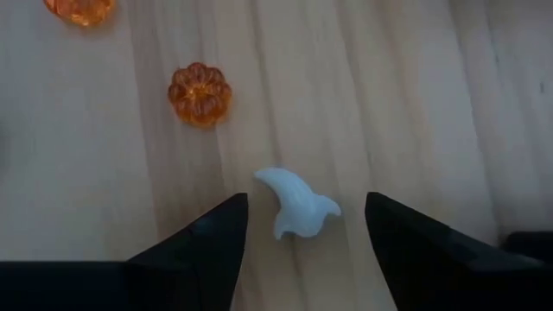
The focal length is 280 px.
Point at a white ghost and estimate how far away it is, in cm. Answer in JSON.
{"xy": [296, 208], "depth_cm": 11.2}
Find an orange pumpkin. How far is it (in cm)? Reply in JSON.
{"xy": [199, 92], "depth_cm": 10.5}
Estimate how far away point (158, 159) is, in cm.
10.9
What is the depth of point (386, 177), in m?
0.12
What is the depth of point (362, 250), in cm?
11.7
